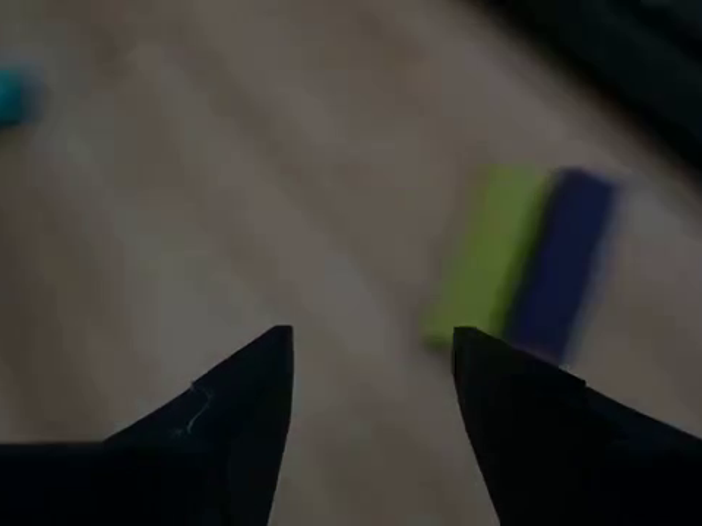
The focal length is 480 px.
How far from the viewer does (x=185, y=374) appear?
18.1 cm

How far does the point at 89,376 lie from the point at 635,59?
0.258 m

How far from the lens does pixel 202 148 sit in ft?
0.710

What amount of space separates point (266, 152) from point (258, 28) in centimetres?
7.5

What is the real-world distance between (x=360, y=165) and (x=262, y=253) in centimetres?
5.8

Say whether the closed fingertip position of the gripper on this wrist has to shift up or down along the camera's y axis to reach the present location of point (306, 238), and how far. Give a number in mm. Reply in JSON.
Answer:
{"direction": "up", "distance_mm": 30}

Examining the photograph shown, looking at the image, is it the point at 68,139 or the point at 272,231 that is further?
the point at 68,139

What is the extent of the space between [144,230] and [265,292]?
0.208ft

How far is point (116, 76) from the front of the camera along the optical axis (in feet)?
0.767

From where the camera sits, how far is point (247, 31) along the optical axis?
0.784ft

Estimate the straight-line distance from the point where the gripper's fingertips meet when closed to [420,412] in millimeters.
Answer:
76

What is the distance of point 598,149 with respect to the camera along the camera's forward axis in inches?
8.12

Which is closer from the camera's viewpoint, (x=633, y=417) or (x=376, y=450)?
(x=633, y=417)

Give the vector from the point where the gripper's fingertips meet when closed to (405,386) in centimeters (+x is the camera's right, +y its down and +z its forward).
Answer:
(1.5, 2.6, 6.7)

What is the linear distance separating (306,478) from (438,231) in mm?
108

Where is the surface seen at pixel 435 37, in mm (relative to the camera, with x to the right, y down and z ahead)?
(40, -109, 231)

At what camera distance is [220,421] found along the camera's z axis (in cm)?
6.1

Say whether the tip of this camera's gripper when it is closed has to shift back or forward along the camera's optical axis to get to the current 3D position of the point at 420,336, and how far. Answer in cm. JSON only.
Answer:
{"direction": "forward", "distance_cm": 7.3}

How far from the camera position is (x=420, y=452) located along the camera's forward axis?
0.553 feet

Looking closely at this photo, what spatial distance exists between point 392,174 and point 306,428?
0.363ft

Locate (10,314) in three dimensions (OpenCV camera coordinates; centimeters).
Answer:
(-14.5, 2.2, 19.3)

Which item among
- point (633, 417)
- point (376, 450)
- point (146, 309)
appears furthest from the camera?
point (146, 309)

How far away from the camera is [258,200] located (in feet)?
0.675

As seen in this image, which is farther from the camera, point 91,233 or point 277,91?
point 277,91

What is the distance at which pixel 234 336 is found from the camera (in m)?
0.186

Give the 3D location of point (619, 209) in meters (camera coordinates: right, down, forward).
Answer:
(0.108, -0.022, 0.196)

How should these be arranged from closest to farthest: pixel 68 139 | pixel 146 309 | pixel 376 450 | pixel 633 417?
pixel 633 417
pixel 376 450
pixel 146 309
pixel 68 139
